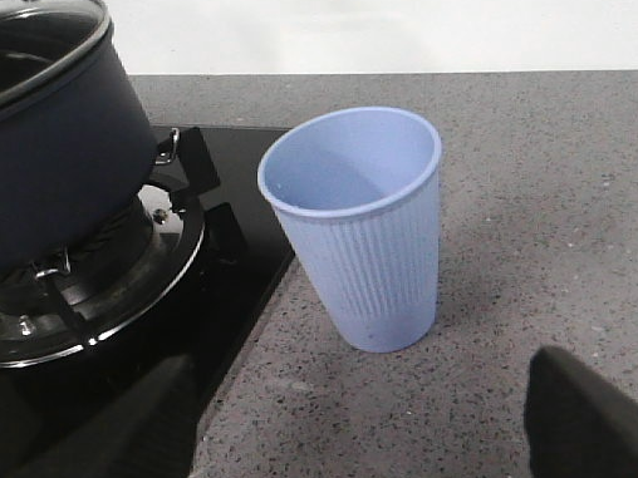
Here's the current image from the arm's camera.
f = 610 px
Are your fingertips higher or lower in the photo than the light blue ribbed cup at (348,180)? The fingertips are lower in the photo.
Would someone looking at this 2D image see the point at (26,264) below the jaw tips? No.
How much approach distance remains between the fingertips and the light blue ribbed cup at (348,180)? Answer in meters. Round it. 0.21 meters more.
